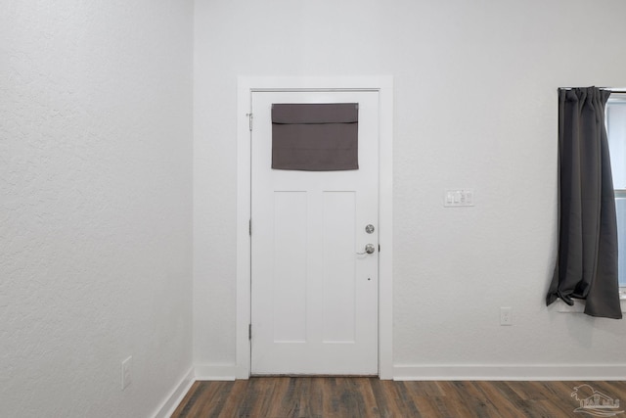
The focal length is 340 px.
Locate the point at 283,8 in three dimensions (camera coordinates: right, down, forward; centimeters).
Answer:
(-21, -140, 238)

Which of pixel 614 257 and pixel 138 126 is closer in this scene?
pixel 138 126

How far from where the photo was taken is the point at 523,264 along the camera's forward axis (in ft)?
7.82

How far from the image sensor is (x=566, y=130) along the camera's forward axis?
2.35 meters

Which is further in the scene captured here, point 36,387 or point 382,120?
point 382,120

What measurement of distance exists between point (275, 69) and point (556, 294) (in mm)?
2484

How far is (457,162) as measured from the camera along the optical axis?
7.80 feet

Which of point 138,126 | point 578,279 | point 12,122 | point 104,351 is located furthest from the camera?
point 578,279

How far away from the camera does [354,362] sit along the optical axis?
2387 millimetres

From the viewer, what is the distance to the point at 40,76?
1.10m

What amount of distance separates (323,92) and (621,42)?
210 centimetres

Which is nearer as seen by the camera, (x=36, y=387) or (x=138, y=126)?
(x=36, y=387)

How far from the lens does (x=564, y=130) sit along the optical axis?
2.35 m

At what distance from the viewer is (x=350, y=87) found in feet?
7.77

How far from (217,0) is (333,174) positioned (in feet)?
4.80

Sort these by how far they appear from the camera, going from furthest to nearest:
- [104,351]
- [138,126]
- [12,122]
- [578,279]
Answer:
1. [578,279]
2. [138,126]
3. [104,351]
4. [12,122]

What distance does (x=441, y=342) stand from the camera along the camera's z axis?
238 cm

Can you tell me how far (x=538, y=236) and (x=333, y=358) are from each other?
1677 millimetres

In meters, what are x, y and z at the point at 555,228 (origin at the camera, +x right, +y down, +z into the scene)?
(1.70, 0.14, 2.39)

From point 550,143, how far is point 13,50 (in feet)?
9.48

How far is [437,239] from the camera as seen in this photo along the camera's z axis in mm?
2389

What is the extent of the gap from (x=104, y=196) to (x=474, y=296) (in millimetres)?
2320

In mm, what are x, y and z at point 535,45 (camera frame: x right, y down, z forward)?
(1549, -1137, 2367)
